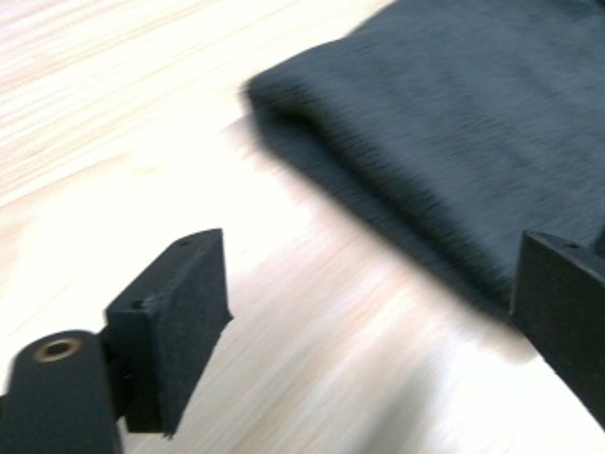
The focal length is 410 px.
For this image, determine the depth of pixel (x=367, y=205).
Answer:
16 cm.
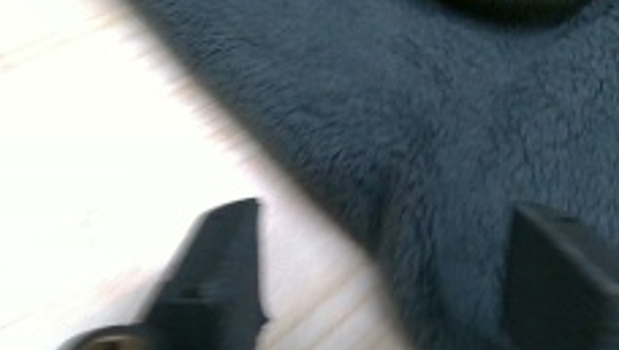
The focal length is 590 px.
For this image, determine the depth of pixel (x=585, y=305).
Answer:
7 cm.
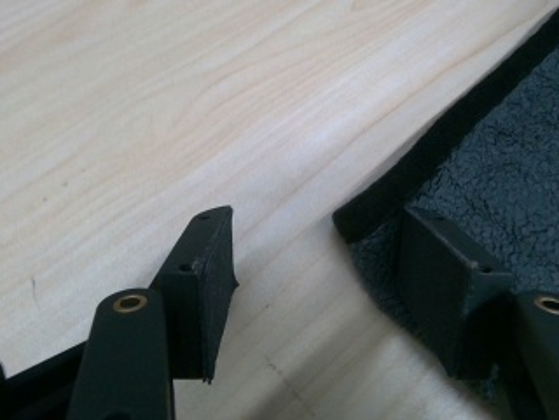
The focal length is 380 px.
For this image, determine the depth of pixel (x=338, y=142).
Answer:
14 cm.
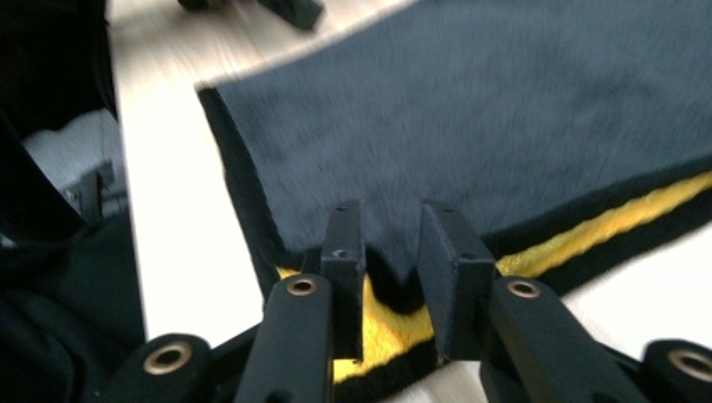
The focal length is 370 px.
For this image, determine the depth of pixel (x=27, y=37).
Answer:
28 cm.
